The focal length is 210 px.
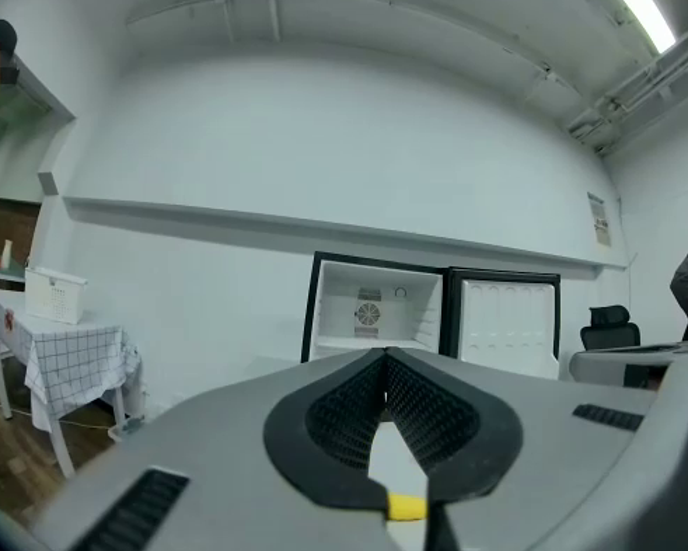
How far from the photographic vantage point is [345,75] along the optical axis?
1.116 metres

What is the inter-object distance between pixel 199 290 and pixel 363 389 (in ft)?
4.284

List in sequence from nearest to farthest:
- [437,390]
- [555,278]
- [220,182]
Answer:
[437,390] < [555,278] < [220,182]

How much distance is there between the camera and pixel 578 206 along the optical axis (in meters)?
1.143

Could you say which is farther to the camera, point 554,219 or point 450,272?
point 554,219

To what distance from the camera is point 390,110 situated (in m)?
1.103

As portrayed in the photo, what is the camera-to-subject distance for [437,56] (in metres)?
1.090

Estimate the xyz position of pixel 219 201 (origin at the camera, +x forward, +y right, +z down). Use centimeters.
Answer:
(101.0, -65.9, -36.5)

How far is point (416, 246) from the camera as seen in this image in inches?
45.78

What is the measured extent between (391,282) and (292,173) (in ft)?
2.507

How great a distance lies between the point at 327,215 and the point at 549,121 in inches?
102.57

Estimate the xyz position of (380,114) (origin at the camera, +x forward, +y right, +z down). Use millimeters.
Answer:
(1097, 199, -1018)

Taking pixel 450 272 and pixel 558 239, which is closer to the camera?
pixel 450 272

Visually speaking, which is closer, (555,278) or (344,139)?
(555,278)

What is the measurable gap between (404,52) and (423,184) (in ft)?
4.316

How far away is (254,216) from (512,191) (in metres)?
1.649

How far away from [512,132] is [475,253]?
3.820 ft

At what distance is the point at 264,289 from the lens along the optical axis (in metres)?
1.134

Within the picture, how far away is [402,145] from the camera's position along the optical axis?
1082mm

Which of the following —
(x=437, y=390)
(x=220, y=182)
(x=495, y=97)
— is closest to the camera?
(x=437, y=390)

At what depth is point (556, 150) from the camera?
1189 millimetres

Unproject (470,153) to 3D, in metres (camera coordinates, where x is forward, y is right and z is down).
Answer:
(1.107, 0.827, -0.813)

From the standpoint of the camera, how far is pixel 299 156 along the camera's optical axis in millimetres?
1048
